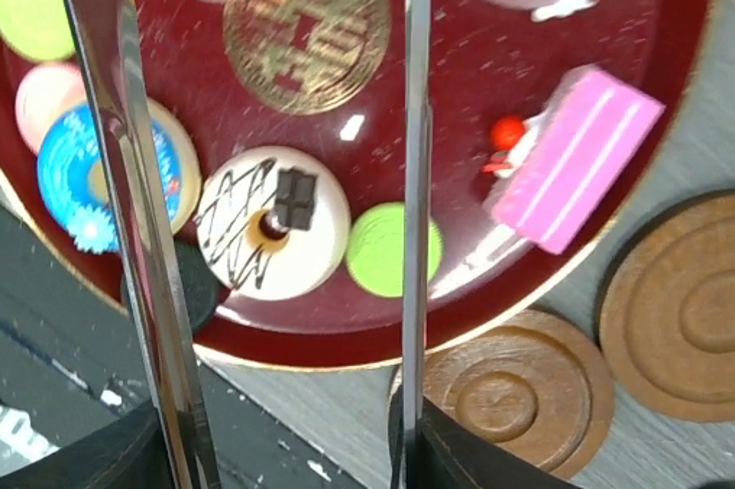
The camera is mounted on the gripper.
**In image terms, is the coaster at (682, 311) left of the end effector?**
No

**How far should the end effector advance along its axis to be level with the coaster at (682, 311)? No need to be exact. Spell it out.**
Nine centimetres

